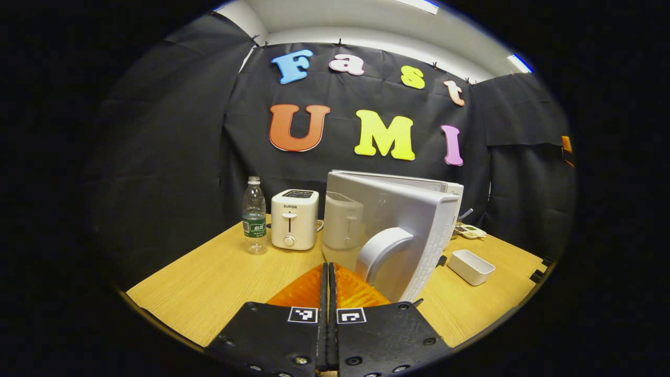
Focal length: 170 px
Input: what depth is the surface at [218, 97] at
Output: The depth is 54.8 cm.
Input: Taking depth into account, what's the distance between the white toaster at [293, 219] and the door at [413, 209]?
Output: ~32.4 cm
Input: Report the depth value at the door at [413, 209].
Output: Roughly 12.1 cm from the viewpoint.
